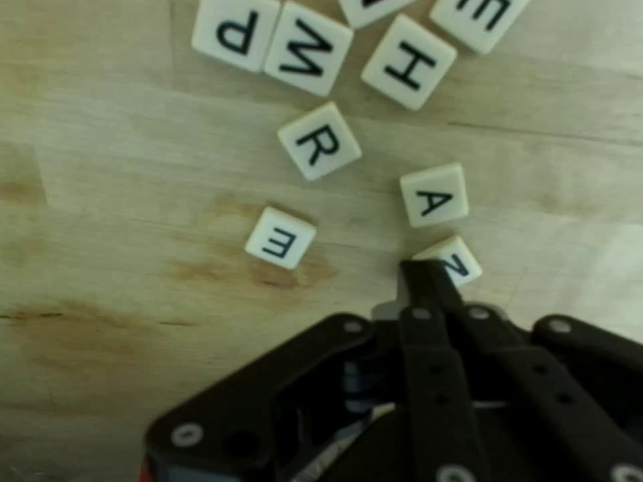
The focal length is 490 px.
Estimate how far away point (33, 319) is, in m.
0.19
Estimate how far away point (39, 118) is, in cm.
14.3
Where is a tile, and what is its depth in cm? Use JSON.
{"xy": [435, 195], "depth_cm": 15.3}
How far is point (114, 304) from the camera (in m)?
0.19
